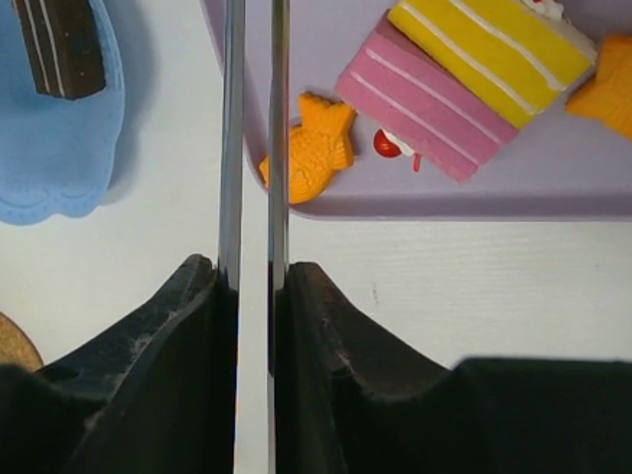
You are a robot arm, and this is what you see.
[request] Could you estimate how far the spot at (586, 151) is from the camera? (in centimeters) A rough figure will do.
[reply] Roughly 23 centimeters
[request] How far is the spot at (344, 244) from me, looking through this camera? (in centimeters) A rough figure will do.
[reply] Roughly 31 centimeters
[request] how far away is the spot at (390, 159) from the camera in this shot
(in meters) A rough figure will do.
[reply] Roughly 0.27 meters
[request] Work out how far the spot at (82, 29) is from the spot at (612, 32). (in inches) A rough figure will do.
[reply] Roughly 10 inches
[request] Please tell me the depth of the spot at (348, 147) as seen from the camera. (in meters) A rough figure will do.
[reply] Roughly 0.26 meters
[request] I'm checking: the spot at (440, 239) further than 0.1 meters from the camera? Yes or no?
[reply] Yes
